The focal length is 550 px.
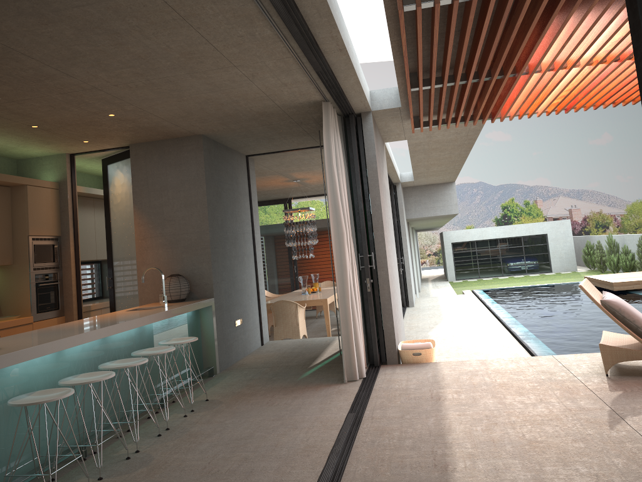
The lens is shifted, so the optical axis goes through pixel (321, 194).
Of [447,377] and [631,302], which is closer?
[447,377]

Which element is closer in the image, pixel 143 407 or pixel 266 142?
pixel 143 407

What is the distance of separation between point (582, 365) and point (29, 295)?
618 cm

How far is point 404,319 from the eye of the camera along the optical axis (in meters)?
12.2

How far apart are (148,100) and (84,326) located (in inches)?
85.4

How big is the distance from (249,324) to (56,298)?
2.59m

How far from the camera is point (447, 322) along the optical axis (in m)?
11.2

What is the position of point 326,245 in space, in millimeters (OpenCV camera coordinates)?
(188, 1802, 19494)

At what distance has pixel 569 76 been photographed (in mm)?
5394

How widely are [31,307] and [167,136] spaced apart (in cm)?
259

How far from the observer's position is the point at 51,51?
13.1 feet

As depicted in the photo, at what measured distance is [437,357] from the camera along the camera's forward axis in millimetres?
7941

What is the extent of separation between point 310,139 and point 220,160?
4.39 feet

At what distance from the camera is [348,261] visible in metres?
5.89

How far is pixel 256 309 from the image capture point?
838 centimetres

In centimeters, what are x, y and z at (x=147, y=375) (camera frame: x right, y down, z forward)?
(-169, 175, 537)

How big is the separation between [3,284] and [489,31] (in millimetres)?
6136

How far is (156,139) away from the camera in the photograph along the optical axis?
278 inches

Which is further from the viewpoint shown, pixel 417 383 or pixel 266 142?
pixel 266 142

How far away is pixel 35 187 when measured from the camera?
6874 mm

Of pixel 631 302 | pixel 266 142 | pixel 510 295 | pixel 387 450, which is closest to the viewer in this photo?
pixel 387 450

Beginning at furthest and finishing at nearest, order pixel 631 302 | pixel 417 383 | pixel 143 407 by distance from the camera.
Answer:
pixel 631 302 → pixel 417 383 → pixel 143 407

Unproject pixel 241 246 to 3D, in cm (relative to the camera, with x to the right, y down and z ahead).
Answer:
(-115, 76, 805)
